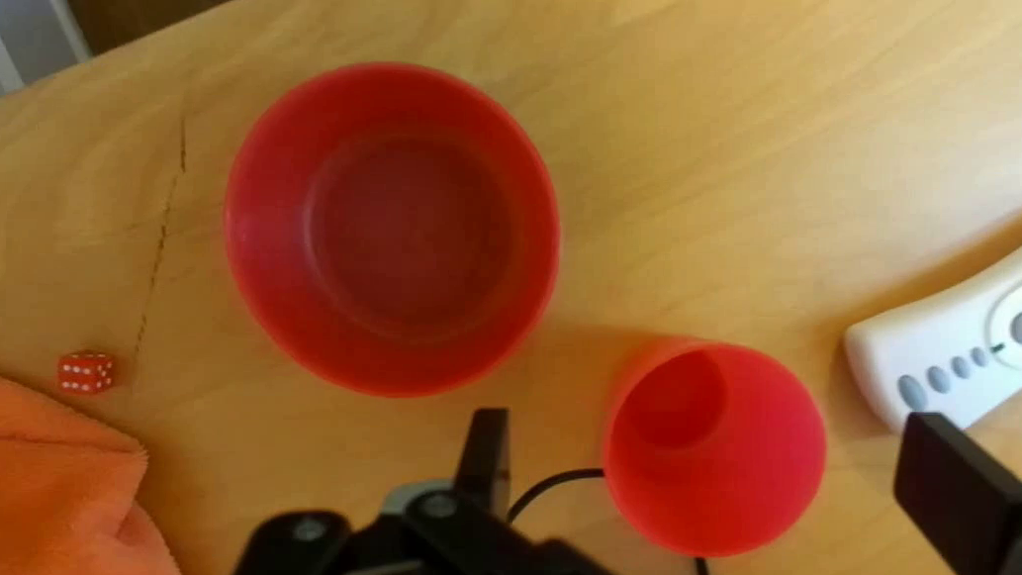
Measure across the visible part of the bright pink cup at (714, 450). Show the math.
Real size ≈ 9.3 cm
Endpoints: (703, 558), (726, 343)
Size in pixels = √((726 - 703)² + (558 - 343)²) = 216 px
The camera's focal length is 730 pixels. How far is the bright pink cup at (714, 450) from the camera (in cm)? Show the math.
Distance = focal length × real size / size in pixels = 730 × 9.3 / 216 = 31.4 cm
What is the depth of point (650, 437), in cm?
33.3
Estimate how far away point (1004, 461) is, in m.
0.342
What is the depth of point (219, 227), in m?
0.308
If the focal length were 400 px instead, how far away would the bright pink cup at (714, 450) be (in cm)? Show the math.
Distance = focal length × real size / size in pixels = 400 × 9.3 / 216 = 17.2 cm
